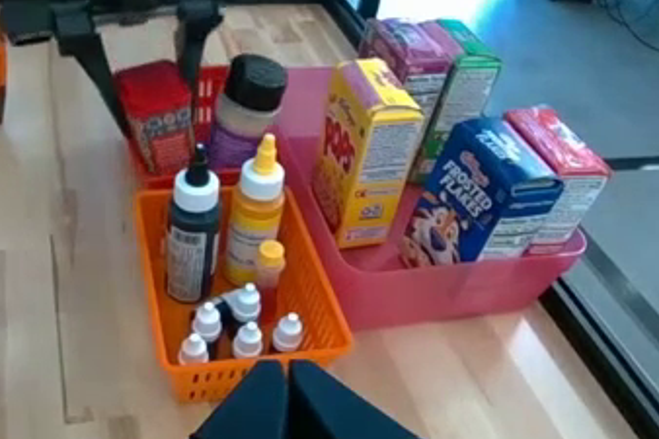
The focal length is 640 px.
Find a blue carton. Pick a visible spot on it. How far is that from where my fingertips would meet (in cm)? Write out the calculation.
Where the fingertips would meet: at (298, 394), depth: about 10.9 cm
Blue carton: at (490, 194), depth: about 39.4 cm
Forward = object depth - fingertip depth = 39.4 - 10.9 = 28.5 cm
Right of the fingertips: about 14.8 cm
Down from the fingertips: about -7.6 cm
Straight-line distance = sqrt(forward^2 + right^2 + down^2) = sqrt(28.5^2 + 14.8^2 + (-7.6)^2) = 33.0 cm
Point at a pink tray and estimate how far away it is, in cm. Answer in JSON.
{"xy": [390, 295], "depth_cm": 42.2}
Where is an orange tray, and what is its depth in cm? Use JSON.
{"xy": [205, 383], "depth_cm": 37.2}
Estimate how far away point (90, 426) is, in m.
0.379
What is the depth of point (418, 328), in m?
0.457
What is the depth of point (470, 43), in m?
0.499
